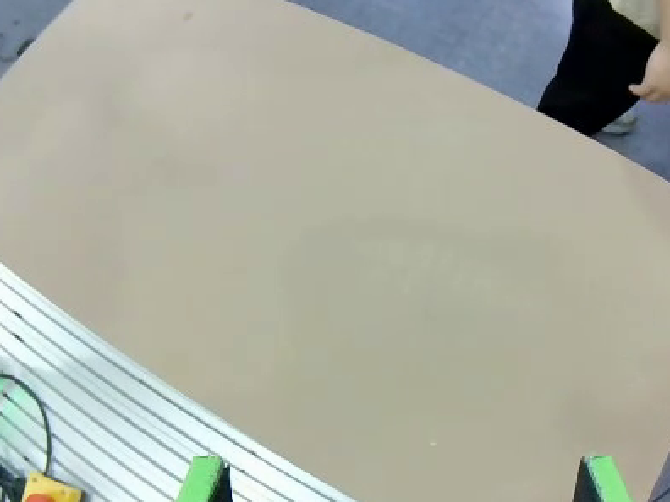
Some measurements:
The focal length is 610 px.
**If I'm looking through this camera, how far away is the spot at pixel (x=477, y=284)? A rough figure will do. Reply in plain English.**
The distance from the camera to the spot at pixel (x=477, y=284) comes out to 30 inches.

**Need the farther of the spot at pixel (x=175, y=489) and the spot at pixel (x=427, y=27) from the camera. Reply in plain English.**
Of the two, the spot at pixel (x=175, y=489) and the spot at pixel (x=427, y=27), the farther is the spot at pixel (x=427, y=27).

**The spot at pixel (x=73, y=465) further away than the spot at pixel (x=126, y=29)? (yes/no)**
No.

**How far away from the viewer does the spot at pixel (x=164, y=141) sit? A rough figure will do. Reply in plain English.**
The distance between the lens and the spot at pixel (x=164, y=141) is 34 inches.

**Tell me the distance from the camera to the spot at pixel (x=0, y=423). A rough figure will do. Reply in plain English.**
From the viewpoint of this photo, the spot at pixel (x=0, y=423) is 34 inches away.

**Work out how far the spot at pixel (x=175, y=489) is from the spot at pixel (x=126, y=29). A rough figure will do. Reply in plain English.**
The distance from the spot at pixel (x=175, y=489) to the spot at pixel (x=126, y=29) is 30 inches.

